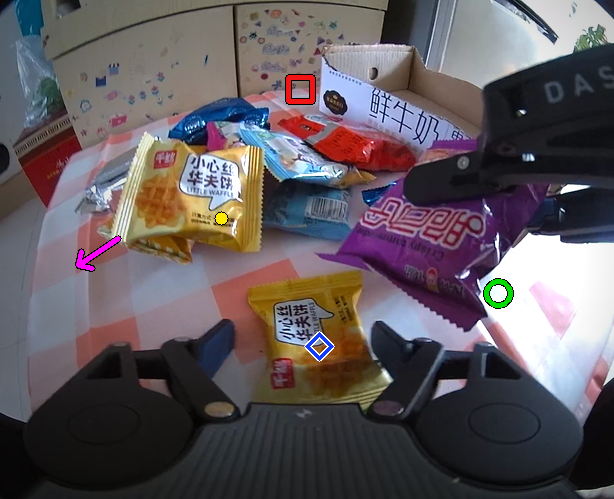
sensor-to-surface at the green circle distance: 180 millimeters
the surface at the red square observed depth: 409 millimeters
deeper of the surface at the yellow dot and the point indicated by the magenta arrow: the point indicated by the magenta arrow
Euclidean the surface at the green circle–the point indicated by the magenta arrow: 329 millimeters
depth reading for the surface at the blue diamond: 139 millimeters
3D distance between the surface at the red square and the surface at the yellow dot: 364 millimeters
